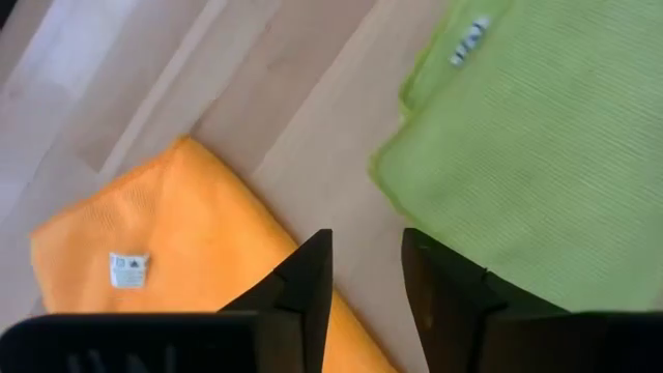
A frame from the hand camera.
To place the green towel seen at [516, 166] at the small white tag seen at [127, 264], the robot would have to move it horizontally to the left in the image.
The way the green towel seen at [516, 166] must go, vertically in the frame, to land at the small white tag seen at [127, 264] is down.
